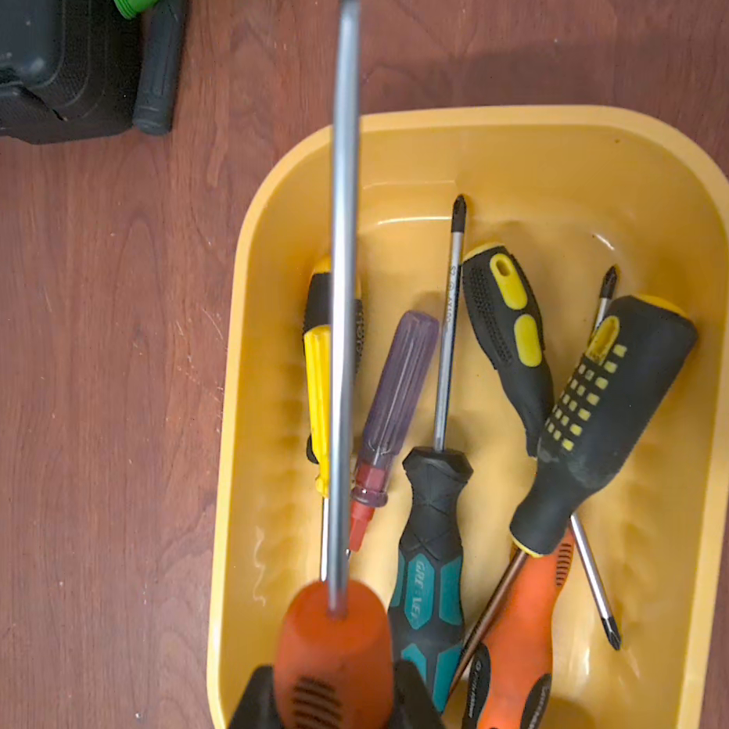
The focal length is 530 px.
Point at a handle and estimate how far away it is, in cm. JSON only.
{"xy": [427, 622], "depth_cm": 21.6}
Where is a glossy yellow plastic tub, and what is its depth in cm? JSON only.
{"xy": [589, 188], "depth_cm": 20.0}
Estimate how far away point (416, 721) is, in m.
0.079
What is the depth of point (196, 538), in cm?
28.2
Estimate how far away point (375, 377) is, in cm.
24.7
